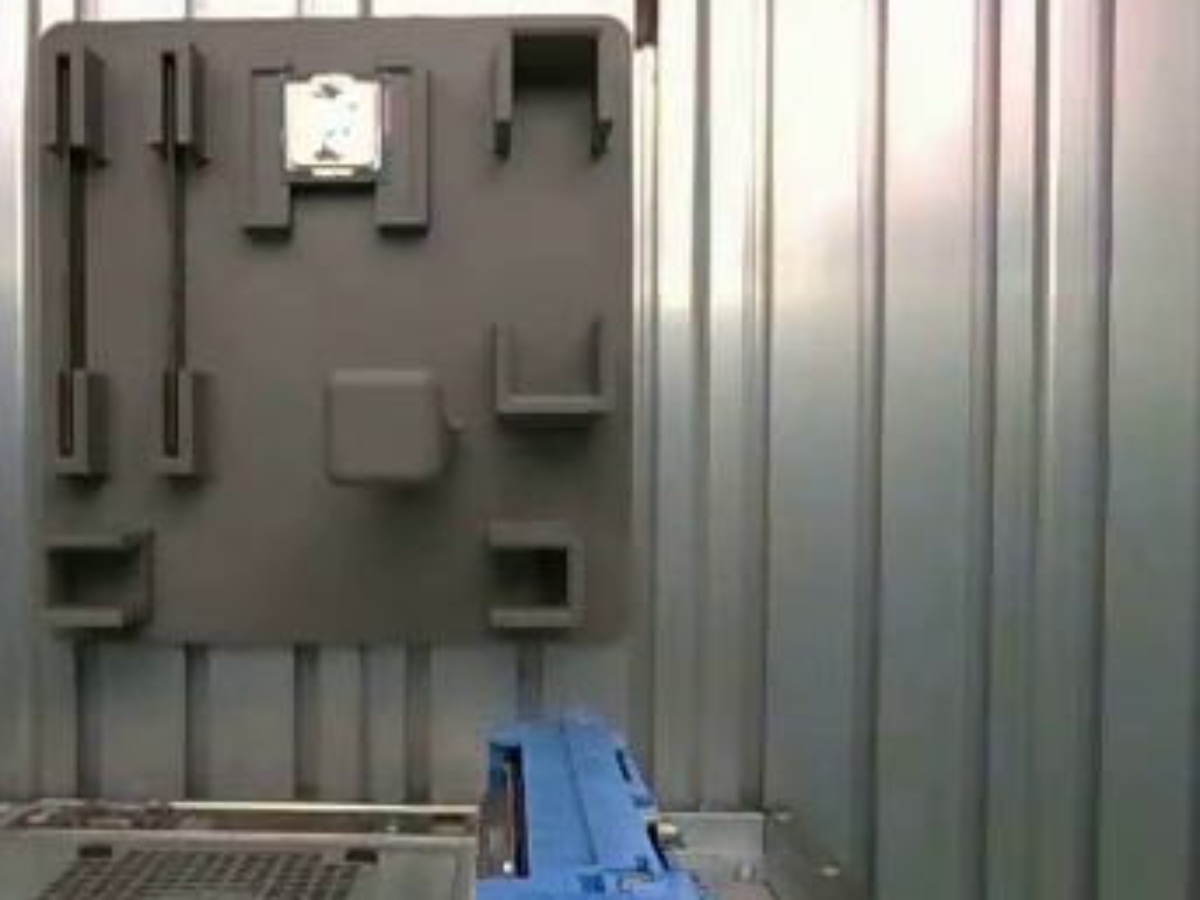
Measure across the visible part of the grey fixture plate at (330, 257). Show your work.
Actual size: about 21.5 cm
Edge pixels: (331, 21), (337, 640)
Apparent size = sqrt((337 - 331)^2 + (640 - 21)^2) = 619 px
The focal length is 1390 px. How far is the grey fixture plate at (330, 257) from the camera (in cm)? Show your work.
Depth = focal length * actual size / apparent size = 1390 * 21.5 / 619 = 48.3 cm
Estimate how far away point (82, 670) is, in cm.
49.7
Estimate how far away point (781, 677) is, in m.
0.491
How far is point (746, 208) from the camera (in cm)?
48.7
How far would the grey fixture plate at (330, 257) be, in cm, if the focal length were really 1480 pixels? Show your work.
Depth = focal length * actual size / apparent size = 1480 * 21.5 / 619 = 51.4 cm
